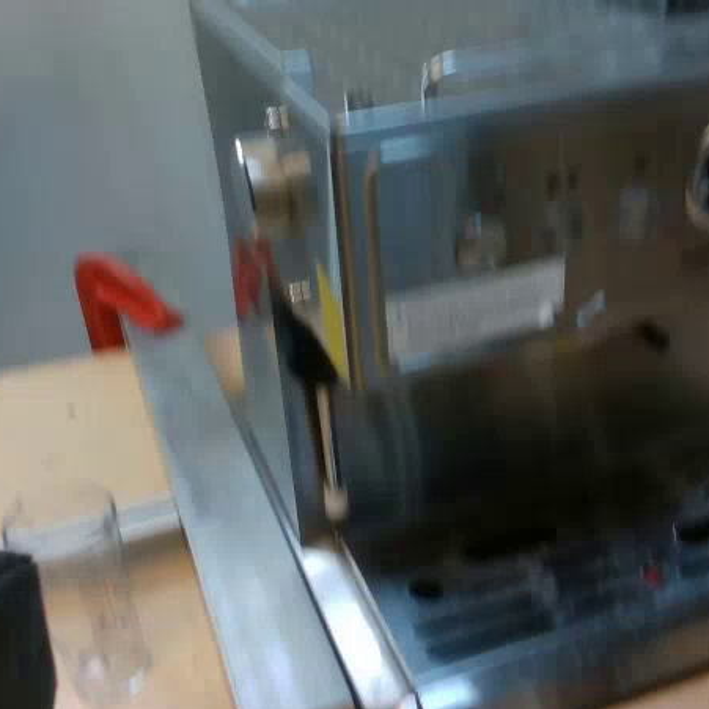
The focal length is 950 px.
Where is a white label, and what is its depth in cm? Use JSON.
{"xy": [462, 313], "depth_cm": 34.0}
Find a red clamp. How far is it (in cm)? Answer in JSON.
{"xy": [113, 290], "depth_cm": 77.3}
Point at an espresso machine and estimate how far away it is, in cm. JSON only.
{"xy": [525, 227], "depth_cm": 33.1}
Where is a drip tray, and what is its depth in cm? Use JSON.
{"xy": [571, 613], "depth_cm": 46.6}
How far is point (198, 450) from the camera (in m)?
0.60
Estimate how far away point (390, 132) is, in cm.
29.9
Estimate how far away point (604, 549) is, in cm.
50.2
